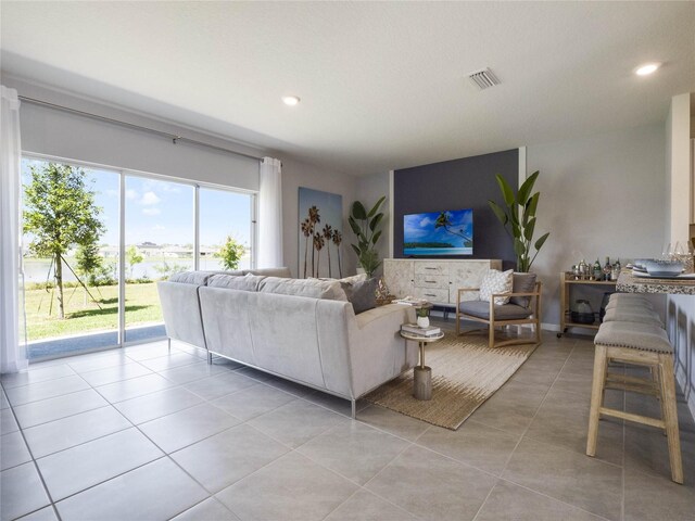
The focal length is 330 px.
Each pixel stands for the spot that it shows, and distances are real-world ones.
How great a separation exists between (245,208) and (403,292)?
9.26 ft

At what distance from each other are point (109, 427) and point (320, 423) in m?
1.26

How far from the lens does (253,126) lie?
399 centimetres

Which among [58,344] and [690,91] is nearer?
[690,91]

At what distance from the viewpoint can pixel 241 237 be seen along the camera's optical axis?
15.9 feet

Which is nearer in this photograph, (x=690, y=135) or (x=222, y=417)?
(x=222, y=417)

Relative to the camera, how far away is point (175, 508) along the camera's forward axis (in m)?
1.32

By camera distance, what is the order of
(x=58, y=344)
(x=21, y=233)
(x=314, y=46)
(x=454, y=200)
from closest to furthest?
(x=314, y=46)
(x=21, y=233)
(x=58, y=344)
(x=454, y=200)

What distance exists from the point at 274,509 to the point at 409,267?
14.2 feet

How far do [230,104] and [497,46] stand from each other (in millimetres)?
2521

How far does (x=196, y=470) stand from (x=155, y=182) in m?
3.47

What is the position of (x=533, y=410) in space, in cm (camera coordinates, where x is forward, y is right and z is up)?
(215, 123, -99)

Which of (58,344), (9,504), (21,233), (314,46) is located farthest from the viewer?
(58,344)

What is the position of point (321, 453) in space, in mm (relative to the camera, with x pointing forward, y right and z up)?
(1695, -132, -998)

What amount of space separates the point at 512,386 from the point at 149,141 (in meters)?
4.43

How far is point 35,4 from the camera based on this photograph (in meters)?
2.02

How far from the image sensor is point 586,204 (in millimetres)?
4234

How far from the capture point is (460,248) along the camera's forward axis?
5098 millimetres

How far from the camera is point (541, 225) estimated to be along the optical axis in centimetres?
458

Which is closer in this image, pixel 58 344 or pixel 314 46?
pixel 314 46

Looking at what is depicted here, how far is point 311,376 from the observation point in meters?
2.22

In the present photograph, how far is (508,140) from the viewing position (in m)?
4.39

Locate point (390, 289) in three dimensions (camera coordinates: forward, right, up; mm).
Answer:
(5602, 734, -492)
